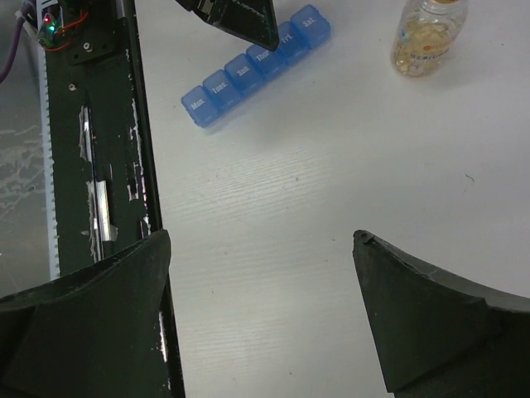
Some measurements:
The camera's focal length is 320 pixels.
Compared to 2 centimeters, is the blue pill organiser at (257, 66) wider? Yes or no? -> Yes.
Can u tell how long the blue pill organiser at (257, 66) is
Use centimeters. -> 16.8
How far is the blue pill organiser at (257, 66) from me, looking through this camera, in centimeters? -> 33.4
